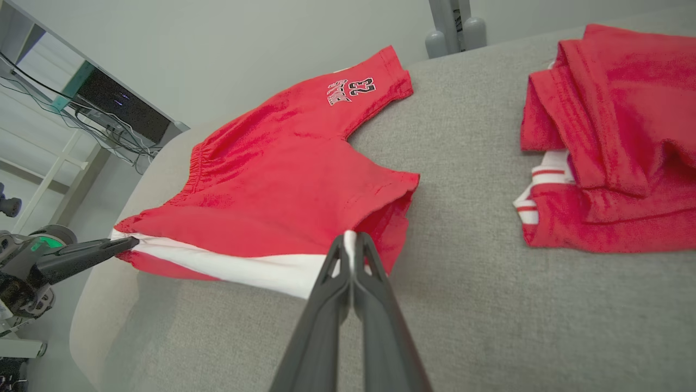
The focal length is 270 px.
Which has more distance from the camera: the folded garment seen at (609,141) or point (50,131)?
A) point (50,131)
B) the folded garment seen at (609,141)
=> A
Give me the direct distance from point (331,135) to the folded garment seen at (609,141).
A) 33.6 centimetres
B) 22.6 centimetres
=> B
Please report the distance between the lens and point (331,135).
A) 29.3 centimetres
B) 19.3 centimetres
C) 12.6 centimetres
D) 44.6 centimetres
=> A
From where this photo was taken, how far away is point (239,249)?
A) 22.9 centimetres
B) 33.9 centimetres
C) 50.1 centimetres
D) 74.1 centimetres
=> A
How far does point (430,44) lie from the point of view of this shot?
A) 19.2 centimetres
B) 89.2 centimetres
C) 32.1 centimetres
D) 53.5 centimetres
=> D
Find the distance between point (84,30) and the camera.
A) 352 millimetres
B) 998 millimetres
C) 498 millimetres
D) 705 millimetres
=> D
